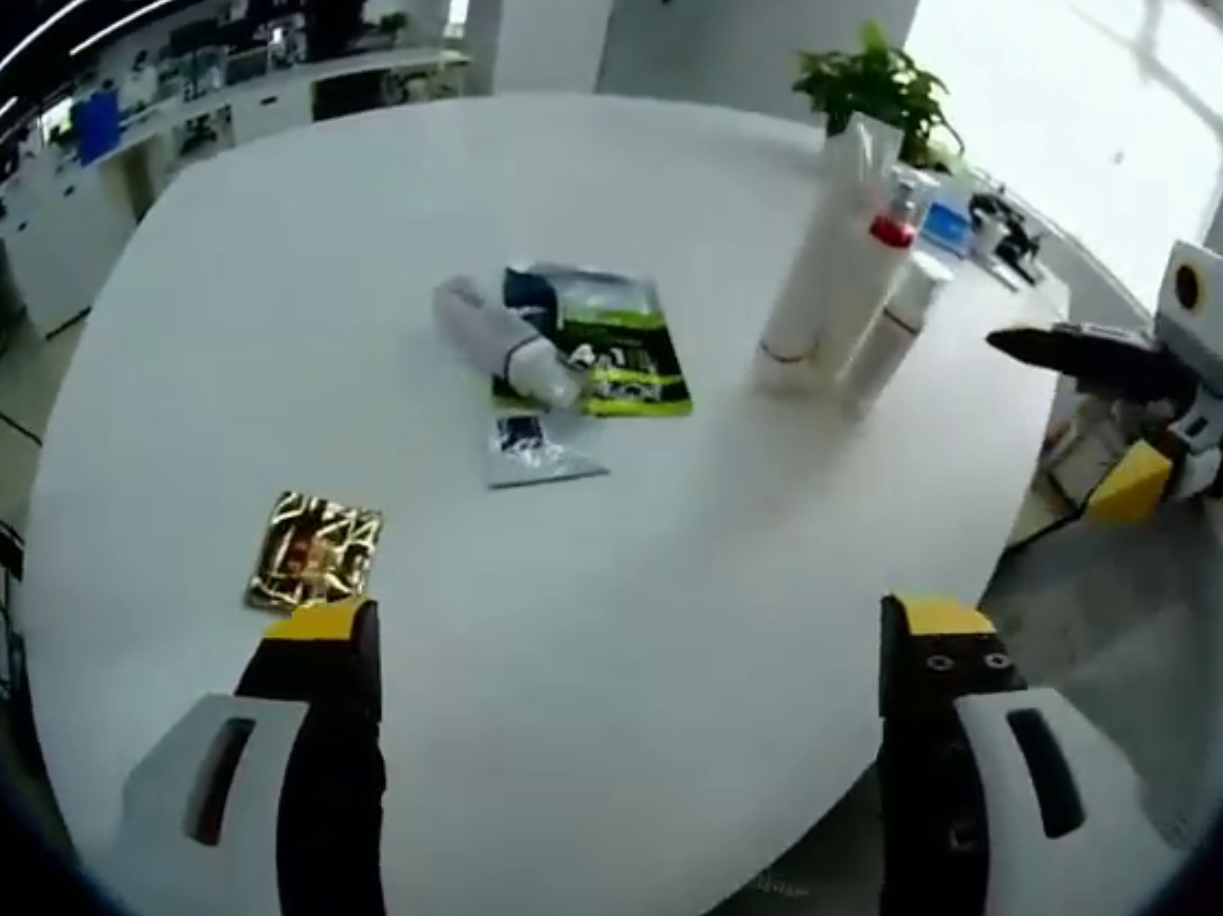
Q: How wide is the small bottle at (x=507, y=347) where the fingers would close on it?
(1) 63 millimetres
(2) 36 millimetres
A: (2) 36 millimetres
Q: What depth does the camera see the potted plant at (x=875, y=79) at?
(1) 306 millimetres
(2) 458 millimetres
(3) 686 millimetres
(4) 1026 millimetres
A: (3) 686 millimetres
